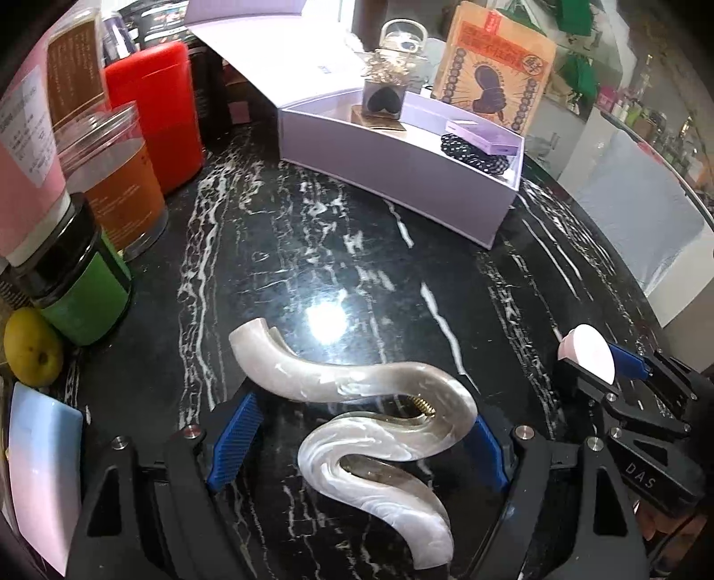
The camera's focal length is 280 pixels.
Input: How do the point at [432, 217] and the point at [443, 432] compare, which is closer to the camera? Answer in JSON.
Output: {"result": "point at [443, 432]"}
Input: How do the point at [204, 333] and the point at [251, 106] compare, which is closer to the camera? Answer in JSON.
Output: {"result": "point at [204, 333]"}
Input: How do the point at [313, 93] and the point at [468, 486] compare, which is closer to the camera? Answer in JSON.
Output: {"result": "point at [468, 486]"}
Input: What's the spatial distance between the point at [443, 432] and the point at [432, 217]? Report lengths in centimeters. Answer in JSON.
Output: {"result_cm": 17.8}
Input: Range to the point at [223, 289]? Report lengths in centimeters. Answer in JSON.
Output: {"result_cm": 15.7}
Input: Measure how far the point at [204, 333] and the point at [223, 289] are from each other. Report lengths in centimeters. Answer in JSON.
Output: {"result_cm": 3.1}
